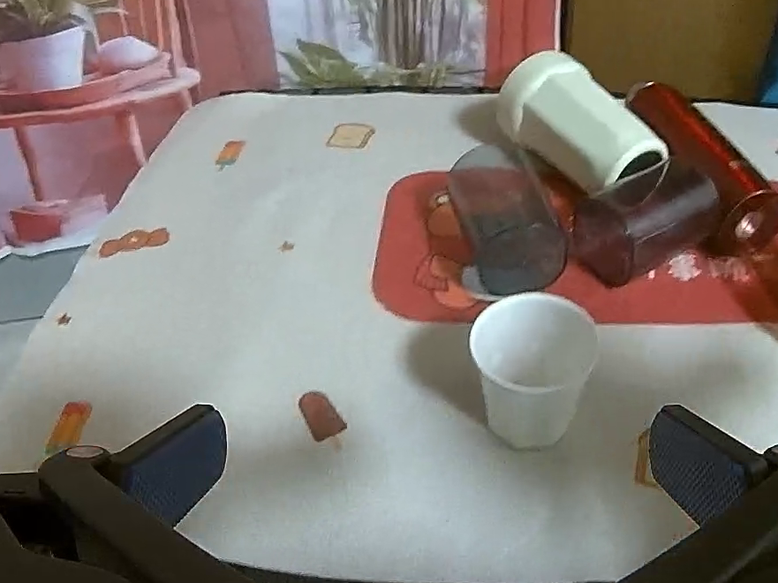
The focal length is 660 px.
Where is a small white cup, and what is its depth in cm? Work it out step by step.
Location: (532, 344)
Edge pixels: (522, 293), (557, 441)
Span in the image = √((557 - 522)² + (441 - 293)²) = 152 px
True span ≈ 8.1 cm
Depth = focal length · true span / span in the image = 660 · 8.1 / 152 = 35.2 cm
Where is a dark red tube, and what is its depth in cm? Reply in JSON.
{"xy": [752, 208], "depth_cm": 43.4}
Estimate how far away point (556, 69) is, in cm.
51.6
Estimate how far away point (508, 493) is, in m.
0.325
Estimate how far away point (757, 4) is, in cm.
62.7
